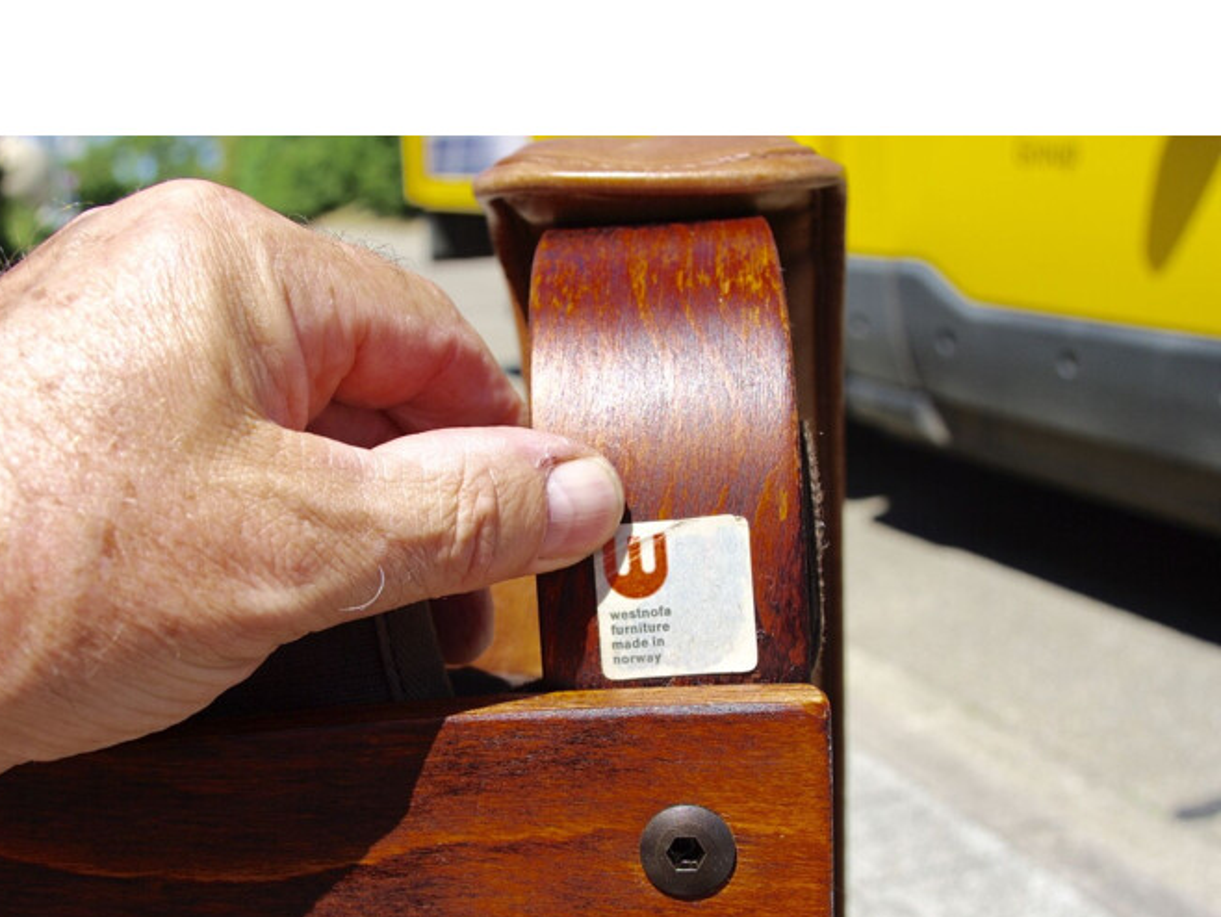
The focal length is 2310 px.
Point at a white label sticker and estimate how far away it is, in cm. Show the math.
Position in the image: (676, 600)
Edges: (604, 665), (748, 533)
Span in pixels = sqrt((748 - 604)^2 + (665 - 533)^2) = 195 px
Actual span: about 3.8 cm
Depth = focal length * actual span / span in pixels = 2310 * 3.8 / 195 = 45.0 cm
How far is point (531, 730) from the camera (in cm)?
43.3
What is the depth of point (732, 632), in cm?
44.7
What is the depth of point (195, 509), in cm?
40.6
